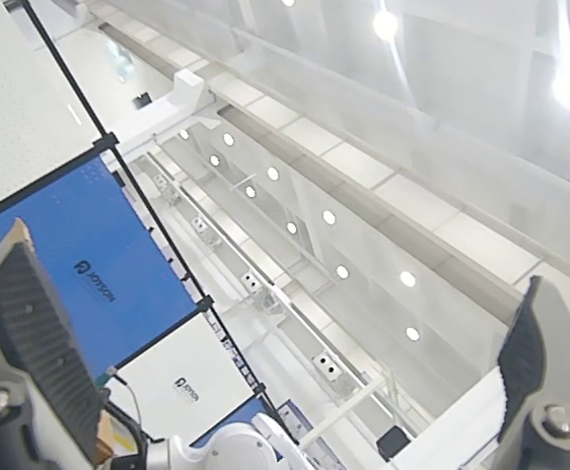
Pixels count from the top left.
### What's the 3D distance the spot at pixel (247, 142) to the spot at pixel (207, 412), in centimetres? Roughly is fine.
477 centimetres.

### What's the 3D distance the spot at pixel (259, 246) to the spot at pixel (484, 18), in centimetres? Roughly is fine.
476 centimetres.

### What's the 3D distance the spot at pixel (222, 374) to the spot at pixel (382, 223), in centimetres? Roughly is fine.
338 centimetres.

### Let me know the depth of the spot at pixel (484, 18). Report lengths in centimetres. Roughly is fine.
450 centimetres.

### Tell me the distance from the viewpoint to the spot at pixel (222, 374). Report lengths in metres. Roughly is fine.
4.16 metres.

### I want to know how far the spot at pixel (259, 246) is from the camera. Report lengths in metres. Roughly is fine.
8.08 metres.

